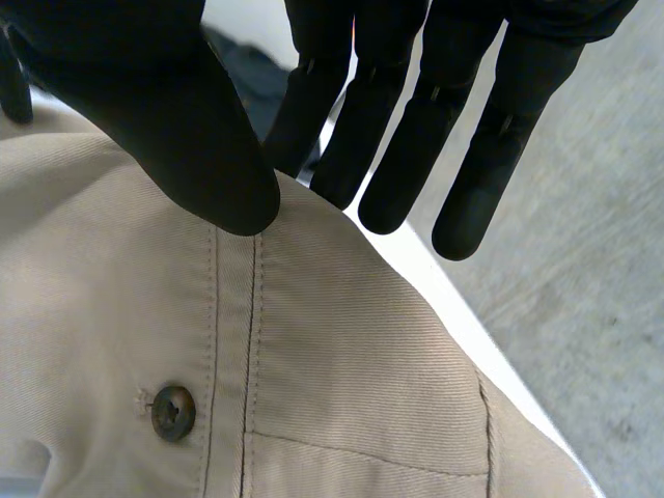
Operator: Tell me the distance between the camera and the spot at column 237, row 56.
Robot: About 0.633 metres
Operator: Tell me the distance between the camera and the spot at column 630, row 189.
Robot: About 0.535 metres
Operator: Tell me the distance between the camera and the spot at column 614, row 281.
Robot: About 0.539 metres
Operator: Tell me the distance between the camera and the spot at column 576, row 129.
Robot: About 0.587 metres
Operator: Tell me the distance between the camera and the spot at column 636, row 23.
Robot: About 0.544 metres
